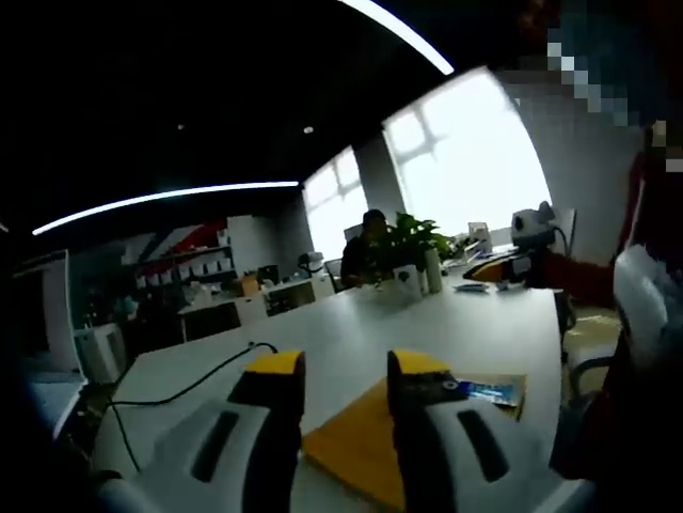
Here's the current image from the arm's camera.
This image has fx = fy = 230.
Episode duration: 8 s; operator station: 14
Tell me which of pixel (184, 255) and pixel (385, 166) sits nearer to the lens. pixel (385, 166)
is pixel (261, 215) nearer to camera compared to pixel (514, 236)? no
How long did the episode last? 8 s
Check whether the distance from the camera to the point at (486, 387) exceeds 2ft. no
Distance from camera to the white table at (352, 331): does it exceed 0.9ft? yes
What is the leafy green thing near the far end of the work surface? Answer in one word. Plant
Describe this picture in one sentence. A dim office seen past two yellow-tipped gripper jaws, with a white table in front, a person sitting behind a green plant, and bright windows beyond.
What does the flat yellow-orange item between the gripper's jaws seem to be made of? Paper or cardboard
